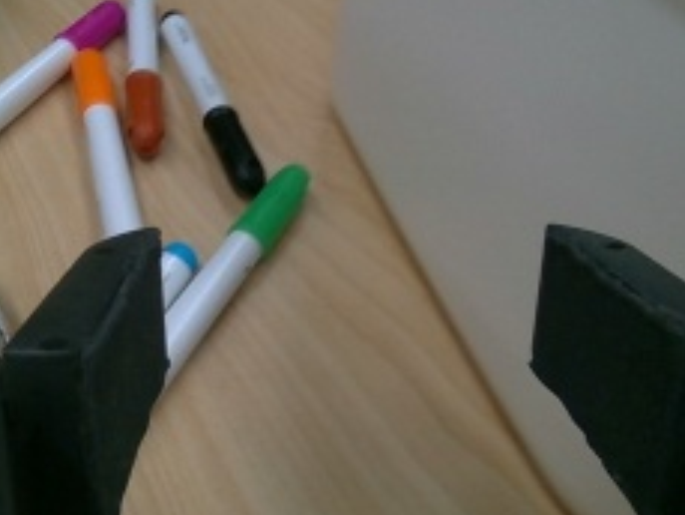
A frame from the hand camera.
Input: Checking: how far is the green marker at (240,256) from my camera right now?
Output: about 23.4 centimetres
Input: Has the bin wall at (632,121) got more than 8.3 centimetres of space between it and the camera?
Output: yes
Input: does the spot at (575,10) sit closer to the lens than the spot at (192,37) does
Output: yes
Input: Compute the depth of the spot at (668,276) in camera coordinates.
Output: about 8.5 centimetres
Input: does the spot at (85,226) sit further than 10 centimetres away from the lens
Output: yes
